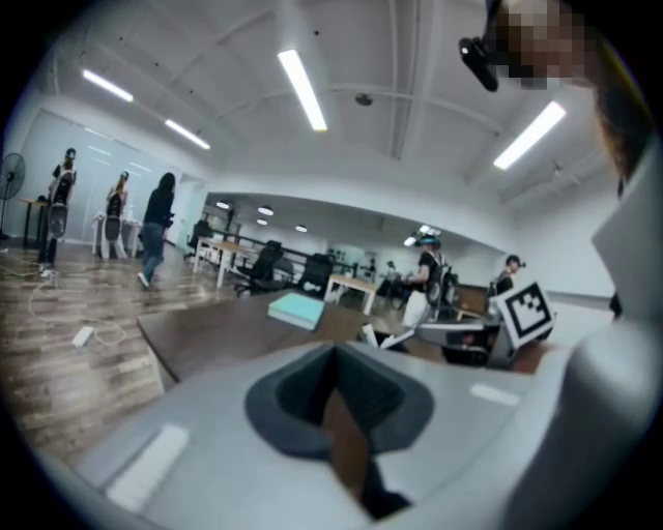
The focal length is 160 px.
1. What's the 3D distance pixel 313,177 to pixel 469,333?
That's roughly 358 cm.
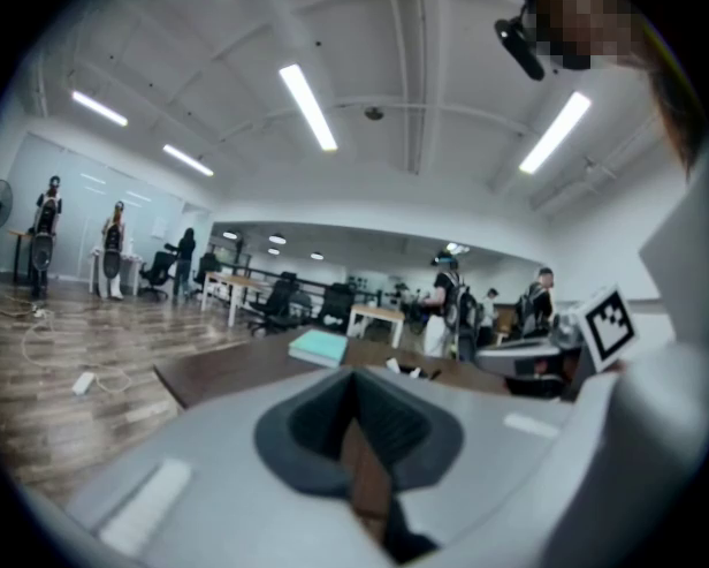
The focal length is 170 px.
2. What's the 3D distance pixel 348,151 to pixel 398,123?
That's roughly 118 cm.
